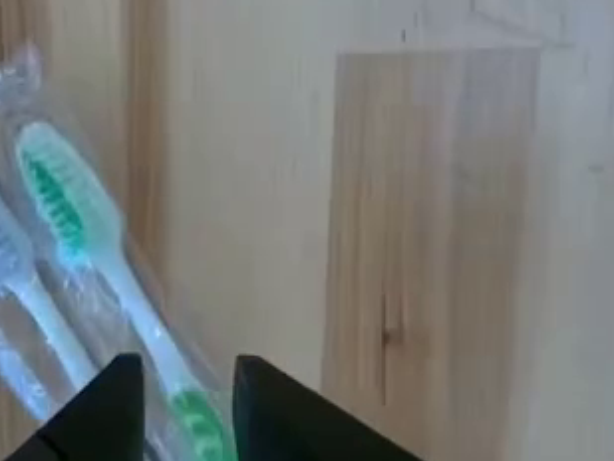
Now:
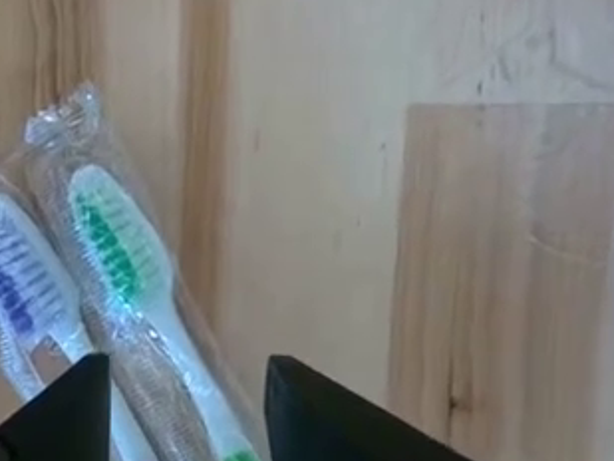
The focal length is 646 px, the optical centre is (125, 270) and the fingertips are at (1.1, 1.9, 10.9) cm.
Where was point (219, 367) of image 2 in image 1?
[166, 309]
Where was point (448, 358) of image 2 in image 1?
[380, 294]
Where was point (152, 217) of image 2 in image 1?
[97, 170]
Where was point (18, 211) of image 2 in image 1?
out of view
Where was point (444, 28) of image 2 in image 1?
out of view
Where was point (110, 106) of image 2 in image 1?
[53, 64]
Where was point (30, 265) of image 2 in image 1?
out of view
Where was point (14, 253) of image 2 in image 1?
out of view
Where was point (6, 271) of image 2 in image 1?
out of view
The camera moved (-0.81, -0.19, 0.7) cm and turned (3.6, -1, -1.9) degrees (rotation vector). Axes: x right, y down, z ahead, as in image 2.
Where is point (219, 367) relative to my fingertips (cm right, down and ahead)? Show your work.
Match in image 1: (166, 309)
Lens distortion: small
Without the rotation = (166, 309) rotated by (-3.6, 1, 1.9) degrees = (176, 352)
Parallax in x = 176 - 219 = -43 px
Pixels from centre = 176 - 125 = 51 px
Depth = (focal length * move right - pixels from centre * move ahead) / parallax = (646 * (-0.81) - 51 * 0.7) / (-43) = (-523.26 - 35.7) / (-43) = -558.96 / (-43) = 13.0 cm
Right of the camera = (x - centre x) * depth / focal length = (219 - 125) * 13.0 / 646 = 1.9 cm
Down from the camera = (y - centre y) * depth / focal length = (367 - 270) * 13.0 / 646 = 2.0 cm
Offset = (right, down, depth) - fingertips = (1.9, 2.0, 13.0) - (1.1, 1.9, 10.9) = (0.8, 0.1, 2.1) cm
Between the fingers? no
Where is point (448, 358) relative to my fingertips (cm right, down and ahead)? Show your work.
Match in image 1: (380, 294)
Lens distortion: small
Without the rotation = (380, 294) rotated by (-3.6, 1, 1.9) degrees = (393, 344)
Parallax in x = 393 - 448 = -55 px
Pixels from centre = 393 - 125 = 268 px
Depth = (focal length * move right - pixels from centre * move ahead) / parallax = (646 * (-0.81) - 268 * 0.7) / (-55) = (-523.26 - 187.6) / (-55) = -710.86 / (-55) = 12.9 cm
Right of the camera = (x - centre x) * depth / focal length = (448 - 125) * 12.9 / 646 = 6.4 cm
Down from the camera = (y - centre y) * depth / focal length = (358 - 270) * 12.9 / 646 = 1.8 cm
Offset = (right, down, depth) - fingertips = (6.4, 1.8, 12.9) - (1.1, 1.9, 10.9) = (5.3, -0.1, 2.0) cm
Between the fingers? no
